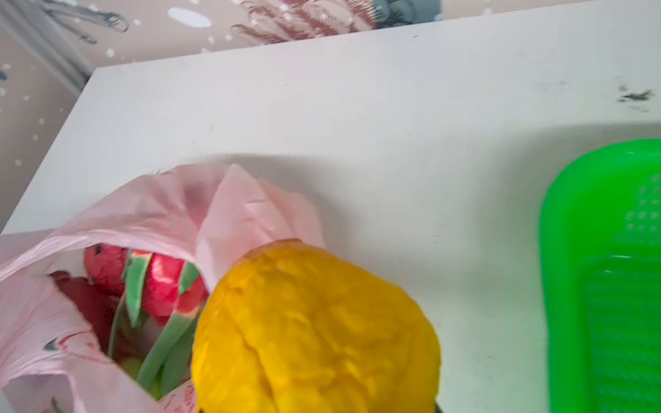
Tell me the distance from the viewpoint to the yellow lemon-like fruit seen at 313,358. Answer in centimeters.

7.5

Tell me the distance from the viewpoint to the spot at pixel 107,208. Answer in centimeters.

30.1

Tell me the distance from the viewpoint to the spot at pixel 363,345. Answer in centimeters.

7.8

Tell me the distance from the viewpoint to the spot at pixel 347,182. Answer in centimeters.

41.6

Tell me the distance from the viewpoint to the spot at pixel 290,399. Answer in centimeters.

7.2

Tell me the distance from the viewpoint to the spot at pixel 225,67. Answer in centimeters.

56.9

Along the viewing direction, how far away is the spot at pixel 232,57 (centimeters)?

57.5

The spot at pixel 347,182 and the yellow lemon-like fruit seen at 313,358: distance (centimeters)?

34.6

